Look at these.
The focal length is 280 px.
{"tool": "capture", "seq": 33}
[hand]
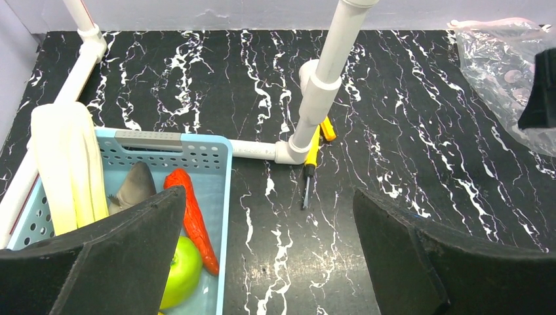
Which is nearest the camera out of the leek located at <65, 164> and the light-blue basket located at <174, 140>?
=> the leek
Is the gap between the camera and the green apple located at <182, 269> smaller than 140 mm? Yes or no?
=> no
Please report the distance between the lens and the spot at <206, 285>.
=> roughly 340 mm
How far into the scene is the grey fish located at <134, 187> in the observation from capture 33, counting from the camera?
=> roughly 352 mm
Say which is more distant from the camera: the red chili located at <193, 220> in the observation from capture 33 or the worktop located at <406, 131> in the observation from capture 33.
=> the worktop
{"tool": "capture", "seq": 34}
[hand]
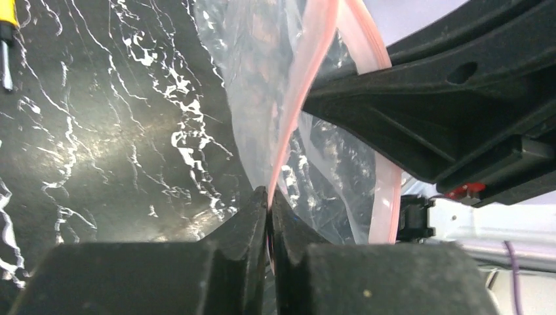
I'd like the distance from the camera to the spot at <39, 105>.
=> roughly 294 mm
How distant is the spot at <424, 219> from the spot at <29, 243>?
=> roughly 524 mm
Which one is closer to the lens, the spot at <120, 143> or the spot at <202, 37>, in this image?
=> the spot at <120, 143>
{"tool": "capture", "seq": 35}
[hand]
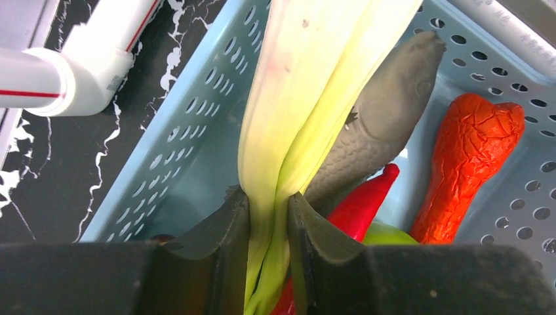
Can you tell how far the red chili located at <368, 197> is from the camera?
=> roughly 149 mm
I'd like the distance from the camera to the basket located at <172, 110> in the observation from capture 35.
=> roughly 109 mm
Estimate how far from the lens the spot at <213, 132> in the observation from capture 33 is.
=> roughly 457 mm
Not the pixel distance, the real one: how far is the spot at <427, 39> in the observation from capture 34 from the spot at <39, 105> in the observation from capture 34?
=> roughly 357 mm
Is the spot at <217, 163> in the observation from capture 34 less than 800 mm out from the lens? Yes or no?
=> yes
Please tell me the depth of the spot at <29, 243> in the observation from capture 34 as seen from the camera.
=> roughly 278 mm
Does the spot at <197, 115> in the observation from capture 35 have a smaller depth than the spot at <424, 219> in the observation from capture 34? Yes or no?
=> yes
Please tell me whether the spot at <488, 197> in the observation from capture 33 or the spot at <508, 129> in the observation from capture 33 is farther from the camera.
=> the spot at <508, 129> in the observation from capture 33
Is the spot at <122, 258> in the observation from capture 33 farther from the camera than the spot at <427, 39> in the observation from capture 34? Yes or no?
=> no
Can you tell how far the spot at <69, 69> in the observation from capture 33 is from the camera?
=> roughly 490 mm
